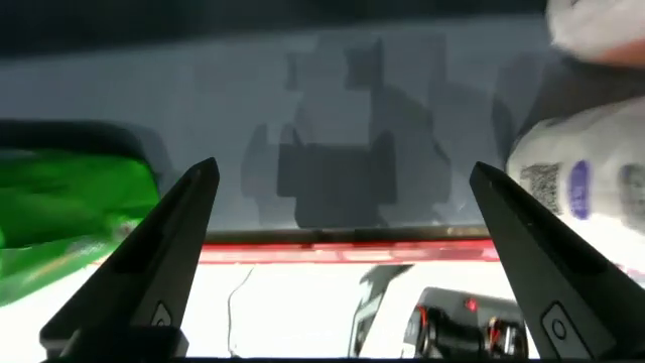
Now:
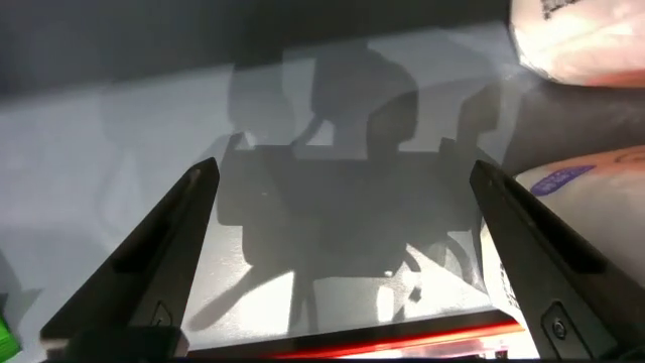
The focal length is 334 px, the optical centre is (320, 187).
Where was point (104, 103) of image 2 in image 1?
[260, 44]
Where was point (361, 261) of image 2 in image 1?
[433, 179]
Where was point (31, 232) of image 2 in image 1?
[193, 130]
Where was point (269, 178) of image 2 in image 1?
[371, 109]
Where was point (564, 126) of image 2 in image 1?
[605, 91]
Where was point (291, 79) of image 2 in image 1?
[397, 38]
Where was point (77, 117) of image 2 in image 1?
[239, 52]
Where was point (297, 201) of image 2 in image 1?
[390, 128]
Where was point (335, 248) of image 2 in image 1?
[414, 167]
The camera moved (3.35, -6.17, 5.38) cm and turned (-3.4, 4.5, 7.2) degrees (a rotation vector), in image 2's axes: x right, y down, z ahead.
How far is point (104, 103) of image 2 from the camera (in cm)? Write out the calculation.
In image 1: (260, 44)
Lens distortion: small
With the camera's turn undone = (260, 44) rotated by (3.4, -4.5, -7.2) degrees = (211, 28)
Parallax in x = 211 − 104 = 107 px
Pixels from centre = 211 − 320 = -109 px
Depth = (focal length × move right − pixels from centre × move ahead) ÷ parallax = (334 × 3.35 − (-109) × 5.38) ÷ 107 = (1118.9 − (-586.42)) ÷ 107 = 1705.32 ÷ 107 = 15.9 cm
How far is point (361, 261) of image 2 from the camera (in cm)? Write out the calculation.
In image 1: (433, 179)
Lens distortion: small
With the camera's turn undone = (433, 179) rotated by (3.4, -4.5, -7.2) degrees = (402, 147)
Parallax in y = 147 − 261 = -114 px
Pixels from centre = 147 − 187 = -40 px
Depth = (focal length × move down − pixels from centre × move ahead) ÷ parallax = (334 × (-6.17) − (-40) × 5.38) ÷ (-114) = (-2060.78 − (-215.2)) ÷ (-114) = -1845.58 ÷ (-114) = 16.2 cm
